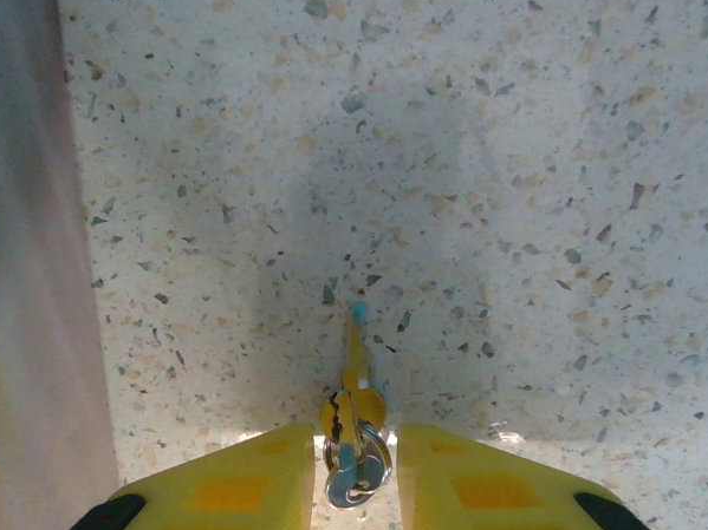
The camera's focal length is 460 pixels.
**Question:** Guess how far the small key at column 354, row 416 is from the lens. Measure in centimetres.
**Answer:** Approx. 9.3 centimetres

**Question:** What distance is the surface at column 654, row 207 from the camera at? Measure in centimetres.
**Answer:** Approx. 8.7 centimetres

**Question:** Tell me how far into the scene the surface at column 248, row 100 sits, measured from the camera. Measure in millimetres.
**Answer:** Approx. 86 millimetres

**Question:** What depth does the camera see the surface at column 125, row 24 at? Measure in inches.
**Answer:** Approx. 3.3 inches

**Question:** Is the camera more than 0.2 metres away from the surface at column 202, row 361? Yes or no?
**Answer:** No

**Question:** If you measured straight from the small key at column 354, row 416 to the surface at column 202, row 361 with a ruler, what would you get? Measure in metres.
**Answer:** Approx. 0.034 metres

